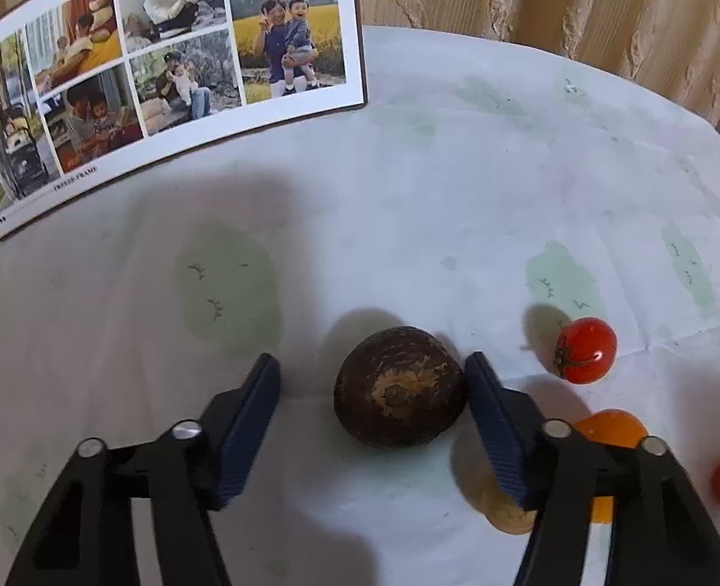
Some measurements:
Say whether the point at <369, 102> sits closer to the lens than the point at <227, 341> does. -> No.
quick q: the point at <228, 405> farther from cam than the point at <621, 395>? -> No.
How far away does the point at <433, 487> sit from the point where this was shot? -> Around 10.5 cm.
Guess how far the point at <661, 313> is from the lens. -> Around 13.9 cm.
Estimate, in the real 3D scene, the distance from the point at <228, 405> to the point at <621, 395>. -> Around 15.1 cm.
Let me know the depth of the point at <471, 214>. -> Around 16.8 cm.
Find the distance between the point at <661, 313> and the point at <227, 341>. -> Around 21.2 cm.
